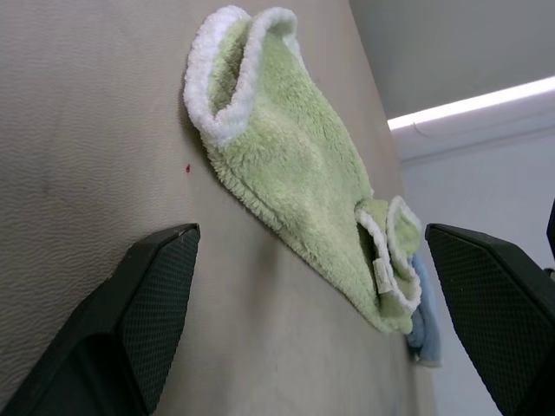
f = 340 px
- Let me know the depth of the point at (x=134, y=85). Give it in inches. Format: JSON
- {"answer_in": 3.8}
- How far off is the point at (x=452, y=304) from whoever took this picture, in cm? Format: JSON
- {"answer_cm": 8.9}
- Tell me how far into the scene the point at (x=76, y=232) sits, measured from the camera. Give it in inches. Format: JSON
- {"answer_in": 3.0}
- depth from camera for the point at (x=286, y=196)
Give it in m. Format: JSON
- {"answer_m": 0.151}
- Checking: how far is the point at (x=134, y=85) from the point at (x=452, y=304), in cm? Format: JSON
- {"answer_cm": 10.6}
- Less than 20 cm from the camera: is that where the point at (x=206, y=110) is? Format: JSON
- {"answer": true}
